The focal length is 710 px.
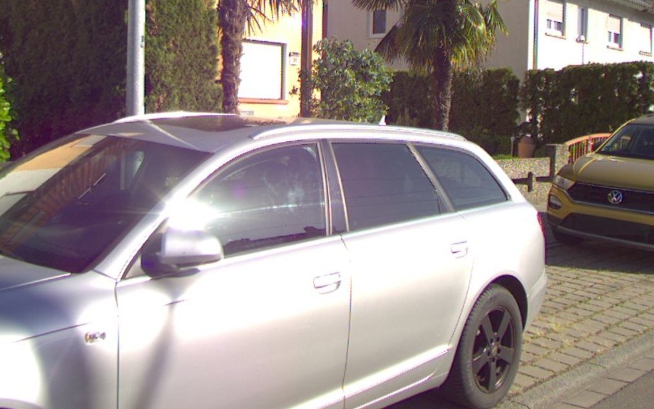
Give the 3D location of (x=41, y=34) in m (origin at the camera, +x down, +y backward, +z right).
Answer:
(-1.78, -7.32, -3.14)

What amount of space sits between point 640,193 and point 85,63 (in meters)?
6.22

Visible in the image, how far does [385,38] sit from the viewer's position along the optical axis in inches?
522

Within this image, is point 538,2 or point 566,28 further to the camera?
point 566,28

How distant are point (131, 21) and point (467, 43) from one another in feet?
25.2

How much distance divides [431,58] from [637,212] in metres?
6.48

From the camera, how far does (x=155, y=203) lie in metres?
4.11

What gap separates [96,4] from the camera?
20.9 ft

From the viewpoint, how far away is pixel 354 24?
96.3 ft

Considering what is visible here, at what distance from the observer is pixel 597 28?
28.6 meters

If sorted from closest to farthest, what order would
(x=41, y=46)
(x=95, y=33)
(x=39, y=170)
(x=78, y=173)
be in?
(x=78, y=173) → (x=39, y=170) → (x=95, y=33) → (x=41, y=46)

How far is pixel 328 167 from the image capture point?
10.4 feet

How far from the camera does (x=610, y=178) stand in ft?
28.8

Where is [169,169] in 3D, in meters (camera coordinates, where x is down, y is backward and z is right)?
(-0.13, -2.82, -0.64)

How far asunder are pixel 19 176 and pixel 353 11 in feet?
89.7

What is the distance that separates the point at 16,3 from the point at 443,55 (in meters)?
7.66

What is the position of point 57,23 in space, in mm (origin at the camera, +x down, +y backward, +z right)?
(-1842, -7128, -2876)

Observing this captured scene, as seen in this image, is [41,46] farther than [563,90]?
No

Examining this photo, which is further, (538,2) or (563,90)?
(538,2)

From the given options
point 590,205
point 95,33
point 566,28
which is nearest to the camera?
point 95,33

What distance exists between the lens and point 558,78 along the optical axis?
18330 millimetres

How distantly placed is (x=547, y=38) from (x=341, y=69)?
1712 cm

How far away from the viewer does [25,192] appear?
2842mm
